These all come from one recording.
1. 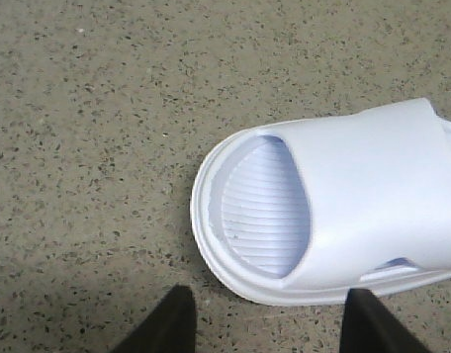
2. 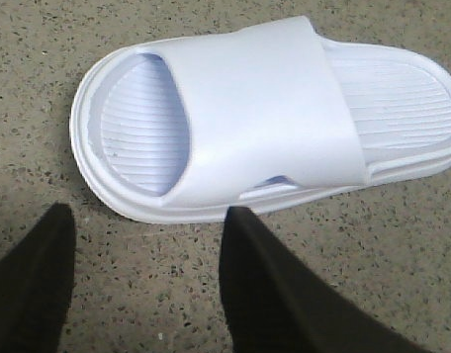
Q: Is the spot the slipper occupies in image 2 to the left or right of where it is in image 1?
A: Left
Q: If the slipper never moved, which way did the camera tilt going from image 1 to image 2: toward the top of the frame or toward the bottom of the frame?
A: Toward the bottom of the frame
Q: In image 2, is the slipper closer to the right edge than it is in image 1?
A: No
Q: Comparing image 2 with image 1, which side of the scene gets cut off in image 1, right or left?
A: Right
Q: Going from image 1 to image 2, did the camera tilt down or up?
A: Down
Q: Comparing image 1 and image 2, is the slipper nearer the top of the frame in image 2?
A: Yes
